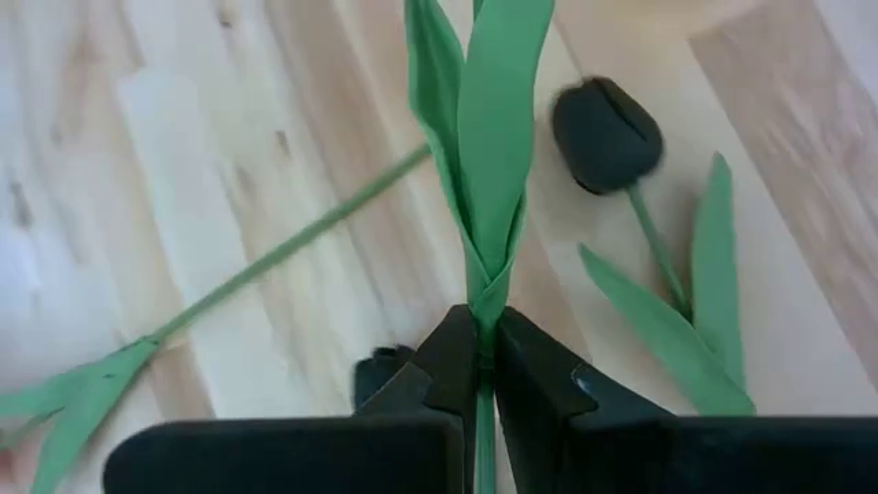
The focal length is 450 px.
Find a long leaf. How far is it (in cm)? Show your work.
Location: (715, 393)
Endpoints: (647, 344), (680, 317)
Apparent size = sqrt((680 - 647)^2 + (344 - 317)^2) = 43 px
Actual size ≈ 1.6 cm
Depth = focal length * actual size / apparent size = 450 * 1.6 / 43 = 16.7 cm
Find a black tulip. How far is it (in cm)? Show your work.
Location: (608, 135)
Endpoints: (582, 84), (631, 184)
Apparent size = sqrt((631 - 582)^2 + (184 - 84)^2) = 111 px
Actual size ≈ 4.1 cm
Depth = focal length * actual size / apparent size = 450 * 4.1 / 111 = 16.6 cm
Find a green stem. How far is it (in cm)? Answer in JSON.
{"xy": [656, 246], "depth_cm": 17.6}
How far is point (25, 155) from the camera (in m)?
0.254
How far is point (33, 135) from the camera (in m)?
0.254
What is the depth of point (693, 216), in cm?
17.5
